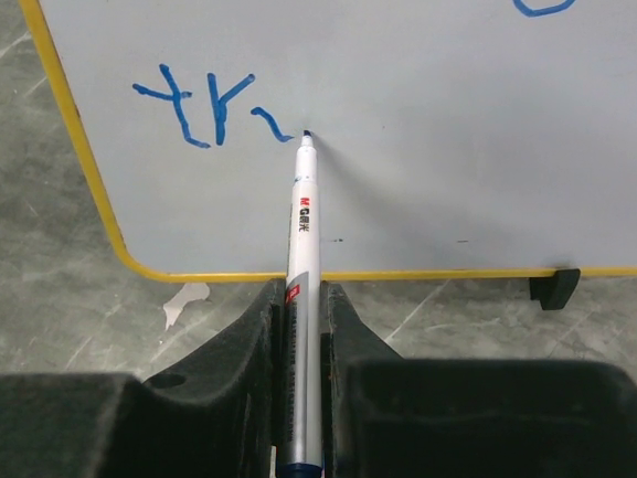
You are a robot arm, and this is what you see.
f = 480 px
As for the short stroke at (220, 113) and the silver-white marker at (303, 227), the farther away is the short stroke.
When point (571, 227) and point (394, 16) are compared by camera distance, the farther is point (571, 227).
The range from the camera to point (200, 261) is 24.9 centimetres.
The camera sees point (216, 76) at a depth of 17.8 centimetres.
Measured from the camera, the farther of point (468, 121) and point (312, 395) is point (468, 121).
